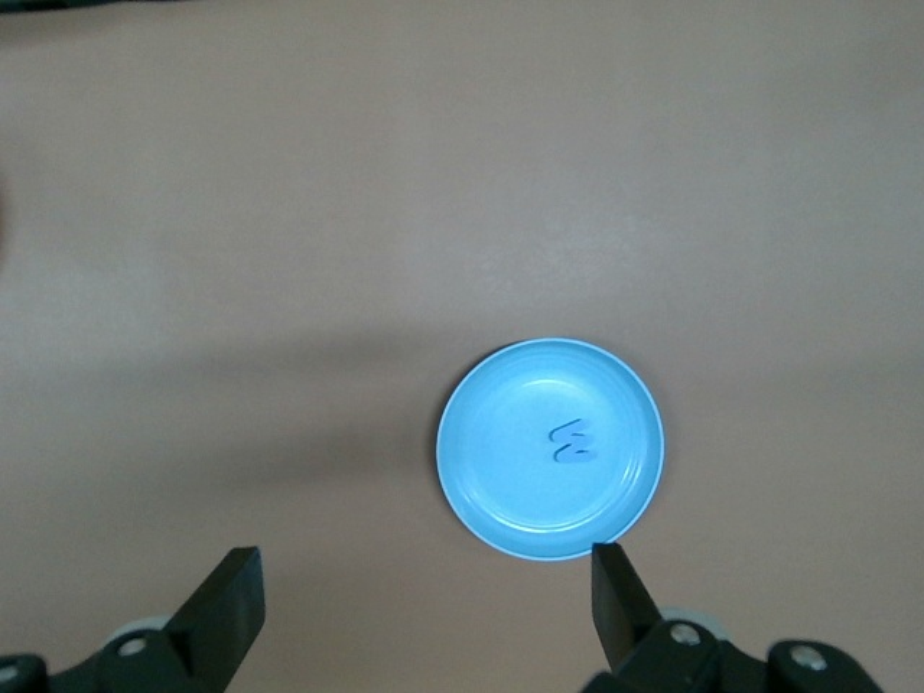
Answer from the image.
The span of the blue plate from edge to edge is 20 cm.
